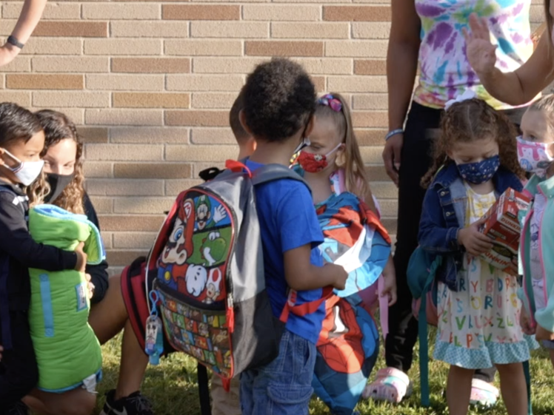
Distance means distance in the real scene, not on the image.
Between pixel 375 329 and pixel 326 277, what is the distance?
2.82ft

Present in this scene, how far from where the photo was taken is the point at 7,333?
398cm

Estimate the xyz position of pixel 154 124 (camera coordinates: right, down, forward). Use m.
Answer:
(-0.70, -0.48, 6.07)

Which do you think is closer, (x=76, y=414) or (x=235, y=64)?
(x=76, y=414)

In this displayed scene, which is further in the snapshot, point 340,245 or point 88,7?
point 88,7

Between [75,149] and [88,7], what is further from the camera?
[88,7]

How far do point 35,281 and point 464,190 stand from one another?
1.67m

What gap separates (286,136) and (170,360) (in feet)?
7.03

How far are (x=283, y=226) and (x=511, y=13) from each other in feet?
5.22

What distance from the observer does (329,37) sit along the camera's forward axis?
5915 mm

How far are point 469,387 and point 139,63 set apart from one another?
290 centimetres

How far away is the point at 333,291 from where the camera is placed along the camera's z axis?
3.83m

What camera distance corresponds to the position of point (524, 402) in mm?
4053

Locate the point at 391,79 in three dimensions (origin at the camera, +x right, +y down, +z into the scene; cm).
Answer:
(50, -57, 462)

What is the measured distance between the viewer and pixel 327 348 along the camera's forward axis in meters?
4.00

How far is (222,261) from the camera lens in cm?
316

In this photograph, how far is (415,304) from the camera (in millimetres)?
4287

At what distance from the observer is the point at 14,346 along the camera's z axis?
4.02 m

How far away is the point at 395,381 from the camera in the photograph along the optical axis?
4591 millimetres

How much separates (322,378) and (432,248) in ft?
2.13

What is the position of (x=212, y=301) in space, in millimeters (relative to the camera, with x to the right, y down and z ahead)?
(-195, 283, 3179)
